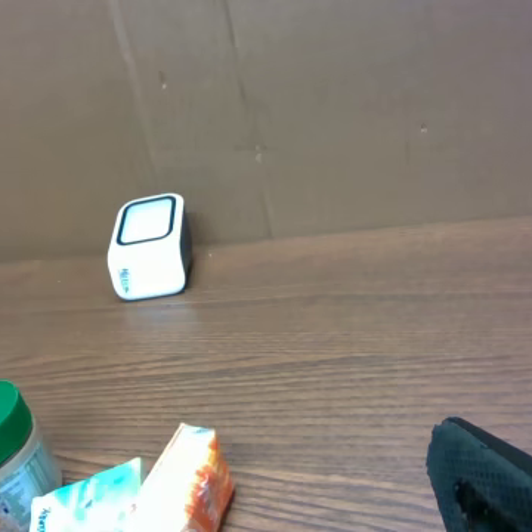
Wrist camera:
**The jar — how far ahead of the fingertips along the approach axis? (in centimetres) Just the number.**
13.3

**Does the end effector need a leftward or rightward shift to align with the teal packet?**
left

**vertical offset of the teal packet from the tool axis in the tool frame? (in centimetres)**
down by 17.4

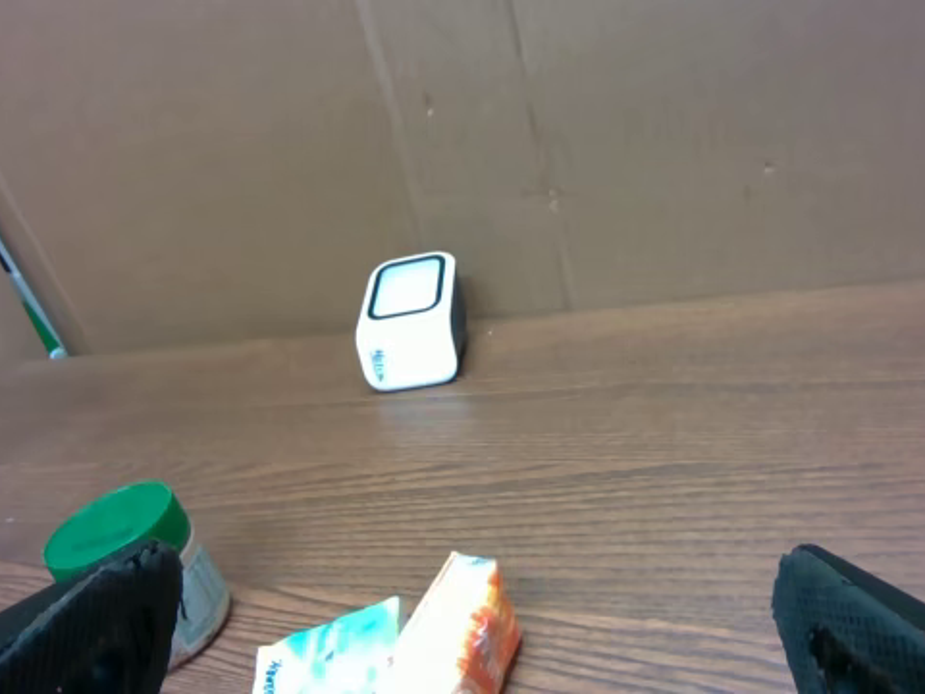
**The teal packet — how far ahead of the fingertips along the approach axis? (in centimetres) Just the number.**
12.4

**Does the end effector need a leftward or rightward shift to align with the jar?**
left

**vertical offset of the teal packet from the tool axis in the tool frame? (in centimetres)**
down by 17.4

